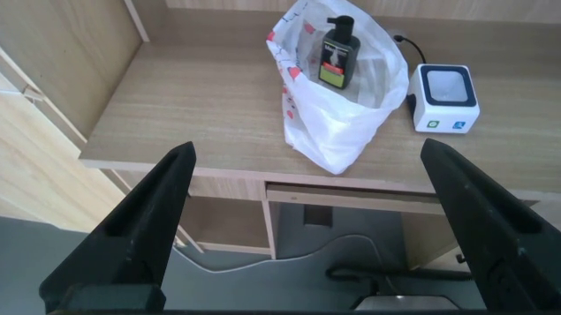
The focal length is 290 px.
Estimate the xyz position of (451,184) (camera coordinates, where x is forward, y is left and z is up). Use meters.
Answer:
(0.109, -0.063, -0.010)

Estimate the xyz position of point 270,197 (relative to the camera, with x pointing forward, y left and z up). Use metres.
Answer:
(0.579, 0.022, -0.079)

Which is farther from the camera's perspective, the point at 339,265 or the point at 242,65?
the point at 339,265

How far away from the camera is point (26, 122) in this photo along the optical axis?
48.4 centimetres

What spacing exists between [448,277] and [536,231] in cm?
113.1

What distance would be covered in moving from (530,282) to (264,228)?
97.3cm

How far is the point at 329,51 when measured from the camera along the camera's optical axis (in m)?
0.523

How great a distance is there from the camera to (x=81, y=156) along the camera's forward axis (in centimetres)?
48.9

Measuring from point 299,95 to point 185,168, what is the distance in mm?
349

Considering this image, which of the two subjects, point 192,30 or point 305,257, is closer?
point 192,30

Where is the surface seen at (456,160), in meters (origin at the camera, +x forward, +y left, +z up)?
(0.113, -0.067, -0.001)

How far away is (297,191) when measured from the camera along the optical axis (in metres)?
0.559

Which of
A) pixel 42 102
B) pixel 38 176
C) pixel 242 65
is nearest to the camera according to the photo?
pixel 42 102

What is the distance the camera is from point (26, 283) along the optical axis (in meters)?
1.029

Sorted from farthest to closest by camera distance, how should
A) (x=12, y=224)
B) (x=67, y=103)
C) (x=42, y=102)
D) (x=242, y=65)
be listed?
1. (x=12, y=224)
2. (x=242, y=65)
3. (x=67, y=103)
4. (x=42, y=102)

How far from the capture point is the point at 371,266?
3.440ft

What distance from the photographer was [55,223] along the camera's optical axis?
998 millimetres

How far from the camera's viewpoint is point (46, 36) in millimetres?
440

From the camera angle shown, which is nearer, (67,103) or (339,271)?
(67,103)

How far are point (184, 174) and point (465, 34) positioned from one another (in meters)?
0.781

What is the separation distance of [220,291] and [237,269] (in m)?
0.090

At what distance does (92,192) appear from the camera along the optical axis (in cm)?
71.1

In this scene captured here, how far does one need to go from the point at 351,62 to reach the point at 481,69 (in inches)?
12.20
